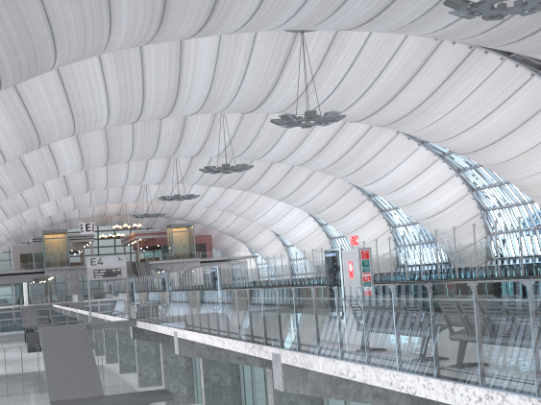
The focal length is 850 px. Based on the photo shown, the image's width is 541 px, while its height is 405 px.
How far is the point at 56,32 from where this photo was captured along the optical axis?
29.7 m

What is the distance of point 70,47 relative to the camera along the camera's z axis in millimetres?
31404

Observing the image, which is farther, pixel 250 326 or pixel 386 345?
pixel 250 326

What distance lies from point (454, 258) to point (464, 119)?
114 feet

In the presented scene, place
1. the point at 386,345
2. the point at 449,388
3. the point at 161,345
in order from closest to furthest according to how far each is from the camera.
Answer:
the point at 449,388 → the point at 386,345 → the point at 161,345

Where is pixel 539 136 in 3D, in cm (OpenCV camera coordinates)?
(1725, -420, 5462)

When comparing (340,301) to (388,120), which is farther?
(388,120)

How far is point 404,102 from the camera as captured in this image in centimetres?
5319

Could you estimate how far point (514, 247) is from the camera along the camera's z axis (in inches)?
740

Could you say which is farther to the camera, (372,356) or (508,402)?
(372,356)

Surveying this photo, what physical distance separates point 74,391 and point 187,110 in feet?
91.9

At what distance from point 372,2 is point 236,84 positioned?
16.1 m

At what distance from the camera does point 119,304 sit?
1469 inches

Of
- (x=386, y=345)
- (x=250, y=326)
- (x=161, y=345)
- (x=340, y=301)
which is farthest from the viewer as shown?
(x=161, y=345)

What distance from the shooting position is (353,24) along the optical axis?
124 ft

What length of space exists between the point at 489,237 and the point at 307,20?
62.2 ft

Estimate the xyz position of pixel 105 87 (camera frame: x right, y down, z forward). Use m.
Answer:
(-8.76, -6.05, 46.13)

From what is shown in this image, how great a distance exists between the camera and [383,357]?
10.6 m

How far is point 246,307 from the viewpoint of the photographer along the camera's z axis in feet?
55.5

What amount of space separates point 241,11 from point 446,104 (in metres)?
23.3

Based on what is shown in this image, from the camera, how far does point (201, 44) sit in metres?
45.5

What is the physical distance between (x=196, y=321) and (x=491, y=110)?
36.4 meters

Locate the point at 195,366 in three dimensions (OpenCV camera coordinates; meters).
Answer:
(-3.90, 8.52, 43.95)
